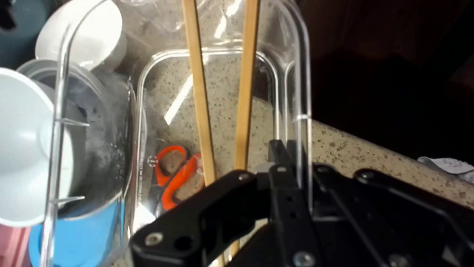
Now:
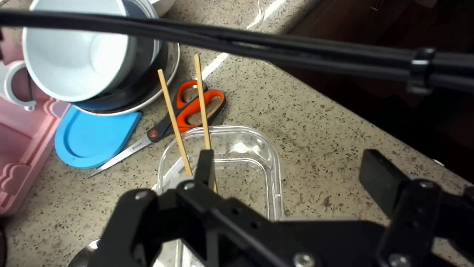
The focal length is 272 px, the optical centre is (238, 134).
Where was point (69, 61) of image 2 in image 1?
[17, 163]
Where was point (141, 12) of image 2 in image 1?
[83, 86]
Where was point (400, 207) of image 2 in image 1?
on the gripper
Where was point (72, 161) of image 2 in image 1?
out of view
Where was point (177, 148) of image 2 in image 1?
hidden
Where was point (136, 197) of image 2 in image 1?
on the gripper
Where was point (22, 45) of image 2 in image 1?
out of view
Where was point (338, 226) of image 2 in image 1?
on the gripper
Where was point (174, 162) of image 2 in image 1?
hidden
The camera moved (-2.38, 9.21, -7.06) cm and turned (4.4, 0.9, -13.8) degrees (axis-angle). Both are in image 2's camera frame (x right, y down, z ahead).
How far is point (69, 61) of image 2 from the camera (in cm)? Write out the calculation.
In image 1: (17, 163)
Lens distortion: small
Corrected for the turn = (17, 163) rotated by (-4.4, -0.9, 13.8) degrees = (6, 129)
Disparity in y = 129 - 61 = 68 px
Pixels from centre = 129 - 134 = -5 px
Depth = (focal length * move down - pixels from centre * move ahead) / disparity = (272 * 9.21 - (-5) * (-7.06)) / 68 = (2505.12 - 35.3) / 68 = 2469.82 / 68 = 36.3 cm
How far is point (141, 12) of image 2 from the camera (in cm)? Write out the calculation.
In image 1: (83, 86)
Lens distortion: small
Corrected for the turn = (83, 86) rotated by (-4.4, -0.9, 13.8) degrees = (93, 71)
Disparity in y = 71 - 12 = 59 px
Pixels from centre = 71 - 134 = -63 px
Depth = (focal length * move down - pixels from centre * move ahead) / disparity = (272 * 9.21 - (-63) * (-7.06)) / 59 = (2505.12 - 444.78) / 59 = 2060.34 / 59 = 34.9 cm
